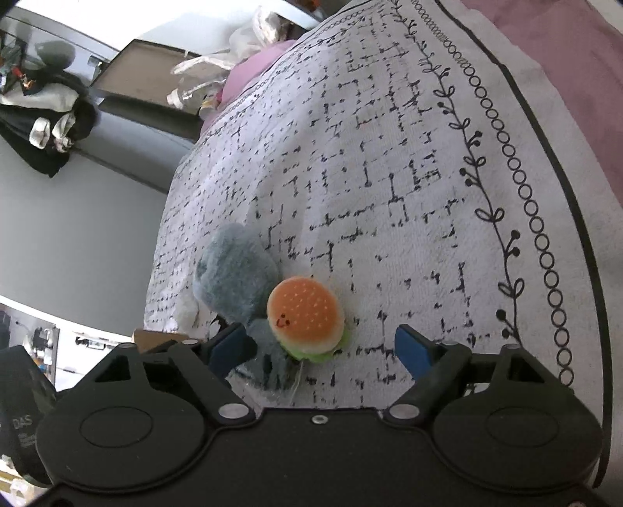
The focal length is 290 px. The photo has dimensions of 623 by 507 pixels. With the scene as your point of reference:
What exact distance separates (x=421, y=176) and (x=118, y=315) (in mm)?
1563

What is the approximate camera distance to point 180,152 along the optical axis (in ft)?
4.39

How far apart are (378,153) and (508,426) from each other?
0.22 m

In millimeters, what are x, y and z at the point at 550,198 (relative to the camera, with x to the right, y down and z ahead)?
(137, -35, 130)

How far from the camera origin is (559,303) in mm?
114

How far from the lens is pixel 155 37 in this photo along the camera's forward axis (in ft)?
2.40

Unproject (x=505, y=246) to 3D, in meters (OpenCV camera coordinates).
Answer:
(0.108, -0.006, 0.144)

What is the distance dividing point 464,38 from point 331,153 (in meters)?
0.19

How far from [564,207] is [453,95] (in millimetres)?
123

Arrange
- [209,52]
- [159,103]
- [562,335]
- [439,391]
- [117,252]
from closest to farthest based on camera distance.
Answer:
[439,391] < [562,335] < [159,103] < [209,52] < [117,252]

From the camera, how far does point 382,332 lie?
0.18m

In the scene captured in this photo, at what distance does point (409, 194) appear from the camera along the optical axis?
0.20 m

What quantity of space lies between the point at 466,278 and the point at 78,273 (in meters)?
1.61

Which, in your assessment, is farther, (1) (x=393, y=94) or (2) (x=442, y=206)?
(1) (x=393, y=94)

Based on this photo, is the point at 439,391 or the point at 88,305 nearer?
the point at 439,391

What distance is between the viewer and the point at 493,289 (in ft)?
0.47

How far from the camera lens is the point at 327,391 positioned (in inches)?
7.61

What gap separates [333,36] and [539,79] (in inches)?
13.00

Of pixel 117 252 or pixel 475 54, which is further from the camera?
pixel 117 252

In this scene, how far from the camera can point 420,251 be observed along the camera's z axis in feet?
0.59

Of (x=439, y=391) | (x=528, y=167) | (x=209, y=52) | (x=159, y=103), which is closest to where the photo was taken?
(x=439, y=391)

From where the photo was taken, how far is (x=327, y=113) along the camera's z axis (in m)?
0.29

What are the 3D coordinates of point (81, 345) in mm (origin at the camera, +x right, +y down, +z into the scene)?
(-1442, 536, 1257)
